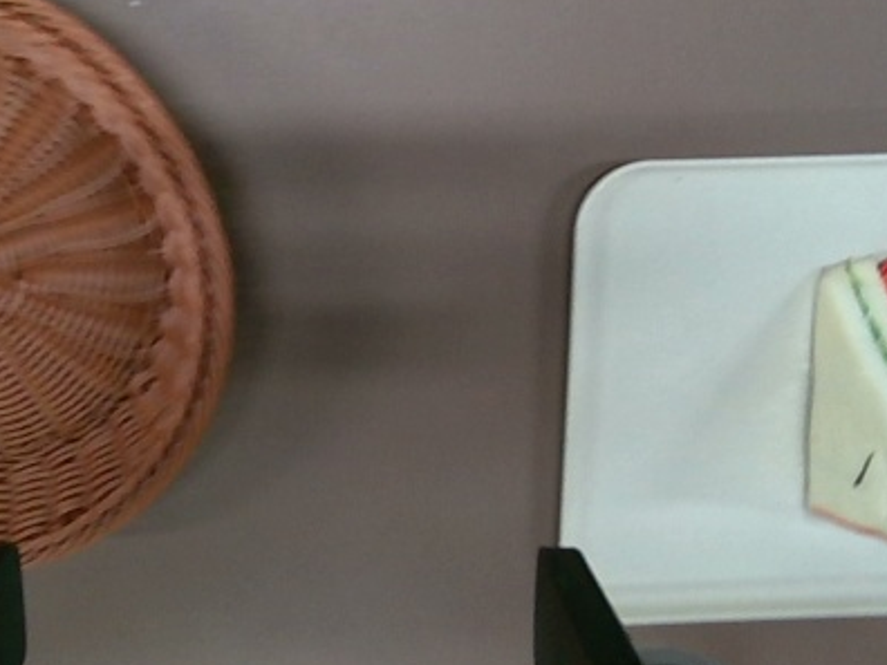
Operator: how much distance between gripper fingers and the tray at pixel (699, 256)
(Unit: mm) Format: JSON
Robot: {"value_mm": 335}
